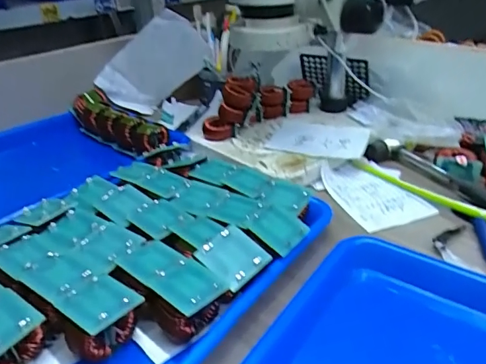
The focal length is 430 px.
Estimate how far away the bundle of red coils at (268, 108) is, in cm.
64.6
